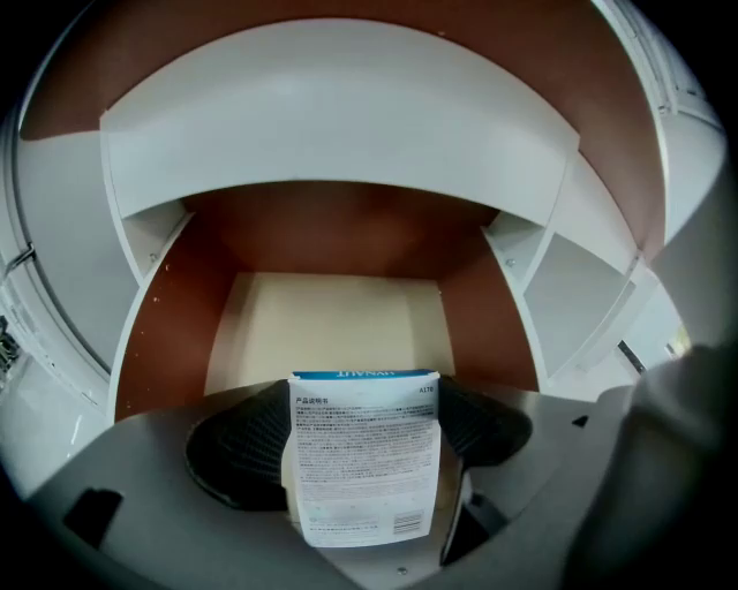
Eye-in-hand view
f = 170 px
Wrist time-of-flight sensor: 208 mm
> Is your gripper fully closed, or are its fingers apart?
Apart, with a package between them.
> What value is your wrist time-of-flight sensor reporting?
My wrist time-of-flight sensor is reporting 208 mm.
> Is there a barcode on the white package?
Yes, there is.
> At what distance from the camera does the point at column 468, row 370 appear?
around 0.154 m
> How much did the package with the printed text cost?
I can't tell its price from the photo.
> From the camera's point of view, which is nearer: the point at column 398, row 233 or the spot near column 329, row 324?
the point at column 398, row 233
